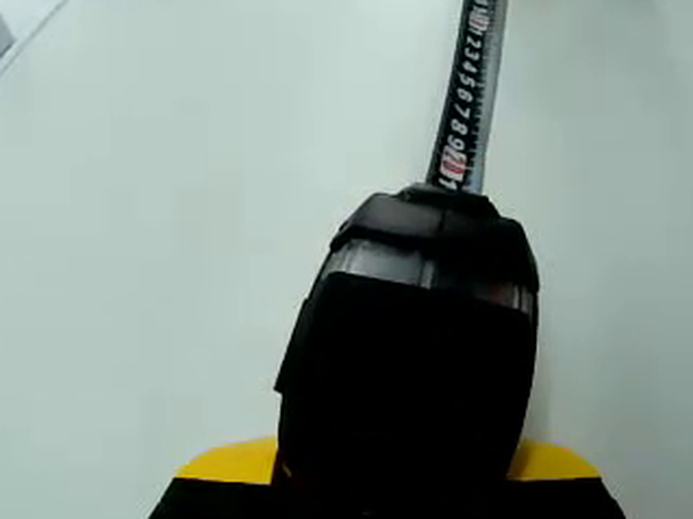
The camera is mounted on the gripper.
Question: what depth is the point at 161,18 at
Answer in a sentence.
Answer: Measured from the camera, the point at 161,18 is 282 millimetres away.

Question: what depth is the point at 64,174 at
Answer in a sentence.
Answer: Measured from the camera, the point at 64,174 is 223 millimetres away.

Question: what depth is the point at 615,133 at
Answer in a sentence.
Answer: Measured from the camera, the point at 615,133 is 190 millimetres away.

Question: what depth is the point at 261,146 at
Answer in a sentence.
Answer: Measured from the camera, the point at 261,146 is 210 millimetres away.

